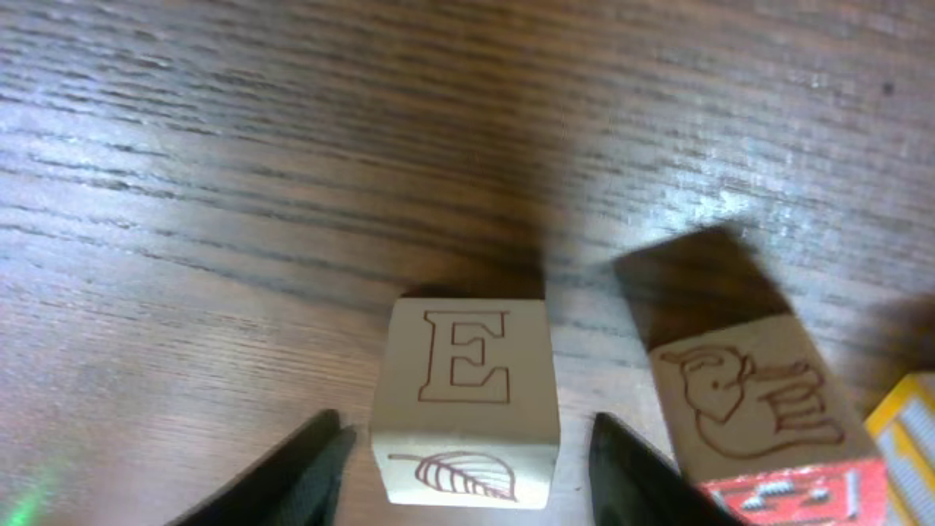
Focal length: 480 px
How do I reposition the tool tip sideways and up or down so it's aimed at the beige cube located at [465, 433]? (in centimetres) Reply in plain English.
=> Adjust 0.1 cm right and 1.8 cm up.
How far is the fingertip position from the butterfly drawing located at [459, 472]? (in centimetres) Reply in plain English.
=> 1.8 cm.
